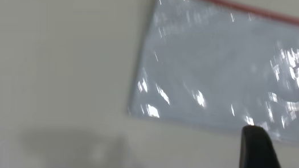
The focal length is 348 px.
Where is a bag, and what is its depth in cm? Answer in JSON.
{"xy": [222, 67], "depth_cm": 60.8}
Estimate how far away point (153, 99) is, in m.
0.567
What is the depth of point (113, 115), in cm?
54.6
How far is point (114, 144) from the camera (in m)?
0.539
